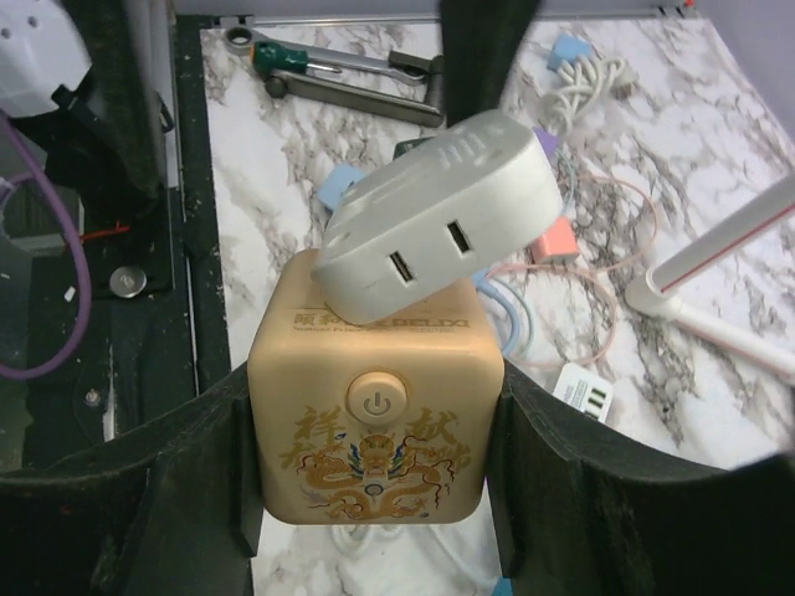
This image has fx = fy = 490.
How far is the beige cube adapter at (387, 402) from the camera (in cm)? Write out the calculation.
Actual span ≈ 5.4 cm
Edges: (249, 377), (490, 422)
Span in the image = √((490 − 249)² + (422 − 377)²) = 245 px
Depth = focal length × actual span ÷ span in the image = 490 × 5.4 ÷ 245 = 10.8 cm
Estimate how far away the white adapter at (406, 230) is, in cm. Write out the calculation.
Actual span ≈ 5.2 cm
Edges: (315, 280), (545, 156)
Span in the image = √((545 − 315)² + (280 − 156)²) = 261 px
Depth = focal length × actual span ÷ span in the image = 490 × 5.2 ÷ 261 = 9.8 cm
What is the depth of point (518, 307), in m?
0.472
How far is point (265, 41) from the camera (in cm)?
51.7
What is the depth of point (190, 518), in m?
0.082
